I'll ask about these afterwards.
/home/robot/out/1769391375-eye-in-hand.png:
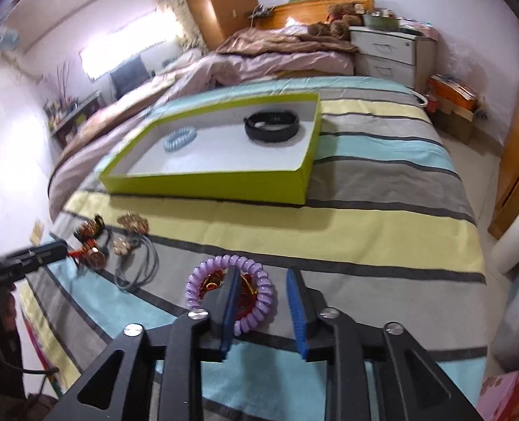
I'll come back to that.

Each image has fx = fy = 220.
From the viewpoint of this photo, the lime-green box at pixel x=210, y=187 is 178mm away.
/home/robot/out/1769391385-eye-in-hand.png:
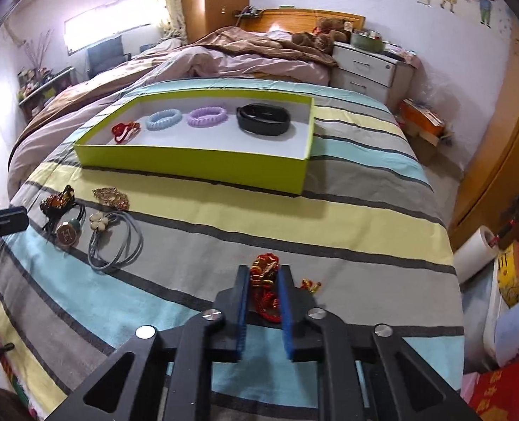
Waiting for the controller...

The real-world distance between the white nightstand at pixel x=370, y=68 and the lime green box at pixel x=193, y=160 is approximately 1187mm.
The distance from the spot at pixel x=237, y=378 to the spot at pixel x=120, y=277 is 99mm.
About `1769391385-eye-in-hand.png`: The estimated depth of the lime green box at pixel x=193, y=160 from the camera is 166mm.
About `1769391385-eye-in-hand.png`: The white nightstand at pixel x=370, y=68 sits 863mm from the camera.
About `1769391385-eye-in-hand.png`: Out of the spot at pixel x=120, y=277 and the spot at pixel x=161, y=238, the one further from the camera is the spot at pixel x=161, y=238.
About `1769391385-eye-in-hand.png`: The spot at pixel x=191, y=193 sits 173mm from the camera.
